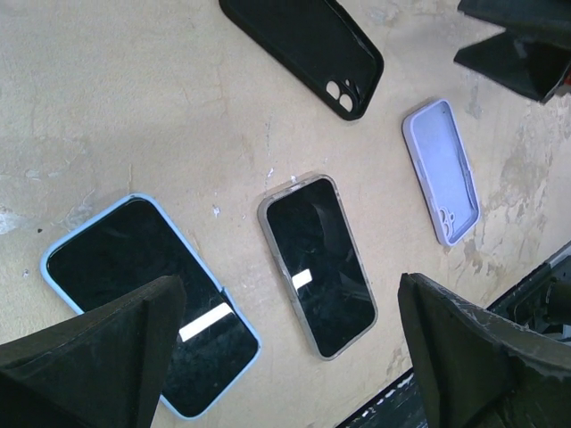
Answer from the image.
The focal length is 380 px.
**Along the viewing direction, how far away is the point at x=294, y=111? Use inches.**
12.4

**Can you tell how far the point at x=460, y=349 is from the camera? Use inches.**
3.6

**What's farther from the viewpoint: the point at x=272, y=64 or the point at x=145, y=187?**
point at x=272, y=64

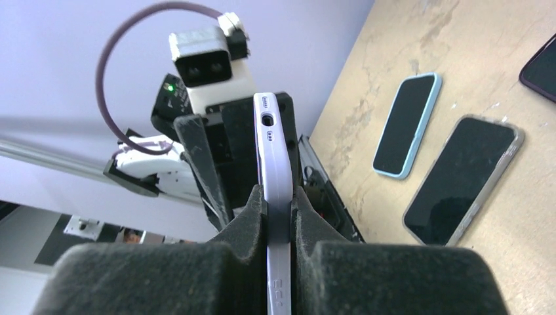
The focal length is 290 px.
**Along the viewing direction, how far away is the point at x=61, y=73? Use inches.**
26.6

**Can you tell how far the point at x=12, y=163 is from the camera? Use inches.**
35.5

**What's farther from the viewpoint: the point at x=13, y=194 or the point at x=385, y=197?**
point at x=13, y=194

